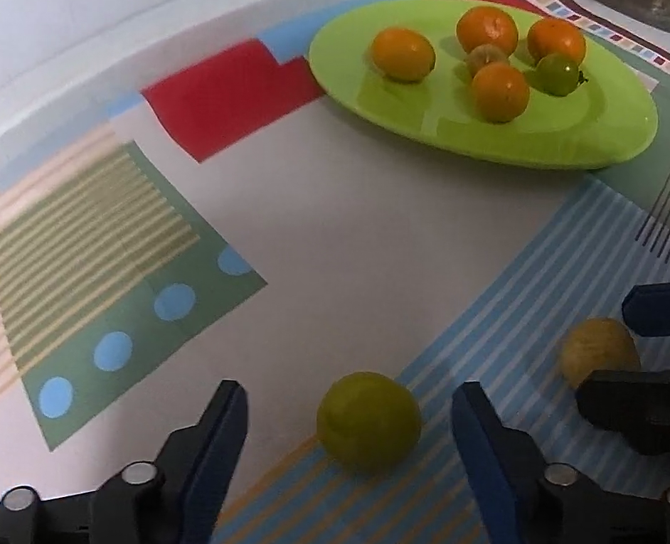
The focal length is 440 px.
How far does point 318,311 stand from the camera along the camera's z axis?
15.1 cm

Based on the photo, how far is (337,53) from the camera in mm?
232

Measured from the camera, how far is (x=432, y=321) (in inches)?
5.76

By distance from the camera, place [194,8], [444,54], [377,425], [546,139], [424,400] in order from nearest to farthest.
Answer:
[377,425] < [424,400] < [546,139] < [194,8] < [444,54]

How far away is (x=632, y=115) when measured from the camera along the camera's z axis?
7.79 inches

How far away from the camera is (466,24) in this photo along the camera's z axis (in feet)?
0.750

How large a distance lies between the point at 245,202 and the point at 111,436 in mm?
110

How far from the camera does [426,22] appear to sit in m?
0.274

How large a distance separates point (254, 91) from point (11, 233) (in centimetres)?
15.7

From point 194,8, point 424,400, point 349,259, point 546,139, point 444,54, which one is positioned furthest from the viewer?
point 444,54

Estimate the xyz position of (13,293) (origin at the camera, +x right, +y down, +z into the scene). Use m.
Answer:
(-0.149, 0.009, 0.163)

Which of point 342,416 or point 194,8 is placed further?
point 194,8

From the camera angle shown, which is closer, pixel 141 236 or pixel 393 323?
pixel 393 323

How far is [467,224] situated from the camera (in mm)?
171

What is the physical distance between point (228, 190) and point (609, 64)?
0.857 ft

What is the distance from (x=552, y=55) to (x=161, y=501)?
27.6 centimetres

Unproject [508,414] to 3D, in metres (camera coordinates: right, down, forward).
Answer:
(0.054, 0.045, 0.124)

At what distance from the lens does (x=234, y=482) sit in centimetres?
11.7

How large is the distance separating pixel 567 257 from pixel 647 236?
5.1 cm

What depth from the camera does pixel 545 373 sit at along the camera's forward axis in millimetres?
131

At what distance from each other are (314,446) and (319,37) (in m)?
0.231

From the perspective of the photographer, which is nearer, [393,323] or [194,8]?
[393,323]

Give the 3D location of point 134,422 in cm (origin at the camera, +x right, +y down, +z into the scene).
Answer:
(-6.7, 5.0, 12.9)
